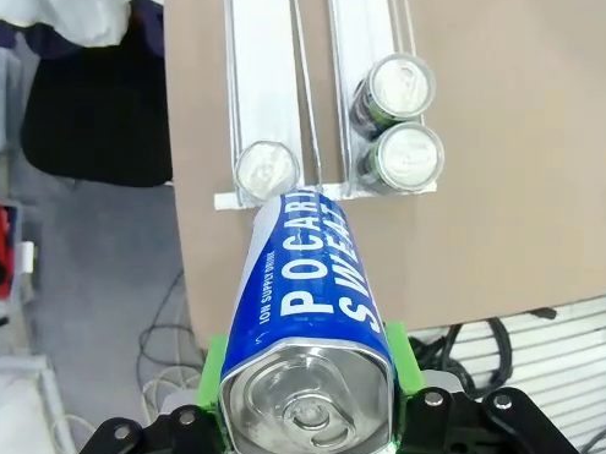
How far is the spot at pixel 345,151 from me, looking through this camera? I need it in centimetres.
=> The depth is 48.2 centimetres.
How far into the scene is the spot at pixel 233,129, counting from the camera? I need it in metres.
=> 0.477 metres, roughly.
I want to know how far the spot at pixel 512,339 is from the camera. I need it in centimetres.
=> Depth: 64.3 centimetres.
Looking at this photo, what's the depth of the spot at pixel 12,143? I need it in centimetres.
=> About 132.0 centimetres.
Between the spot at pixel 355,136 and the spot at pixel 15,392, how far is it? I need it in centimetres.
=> Close to 149.3 centimetres.
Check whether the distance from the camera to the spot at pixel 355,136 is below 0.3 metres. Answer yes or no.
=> No.
